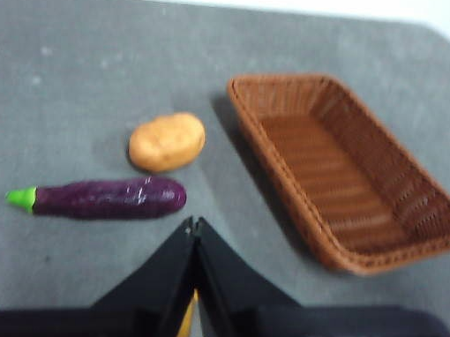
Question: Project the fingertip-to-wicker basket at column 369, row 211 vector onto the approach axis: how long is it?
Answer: About 12.6 inches, forward only.

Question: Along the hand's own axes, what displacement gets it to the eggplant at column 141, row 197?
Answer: Move 2.0 inches left, 4.2 inches down and 9.2 inches forward.

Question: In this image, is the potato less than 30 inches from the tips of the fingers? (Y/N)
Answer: Y

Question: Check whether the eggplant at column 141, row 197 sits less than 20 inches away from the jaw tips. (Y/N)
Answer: Y

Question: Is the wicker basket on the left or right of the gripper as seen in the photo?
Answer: Right.

